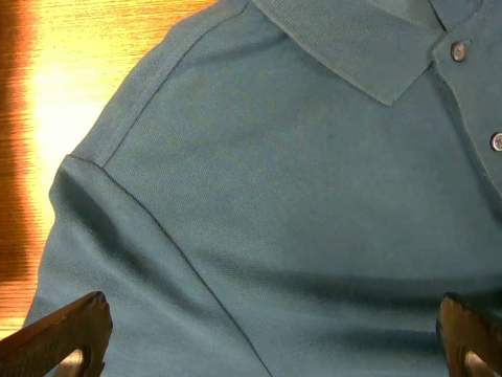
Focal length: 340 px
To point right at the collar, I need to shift six centimetres right and six centimetres up.
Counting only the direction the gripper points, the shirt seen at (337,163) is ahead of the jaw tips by thirteen centimetres.
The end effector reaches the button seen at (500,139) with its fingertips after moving fourteen centimetres right, one centimetre up and thirteen centimetres forward.
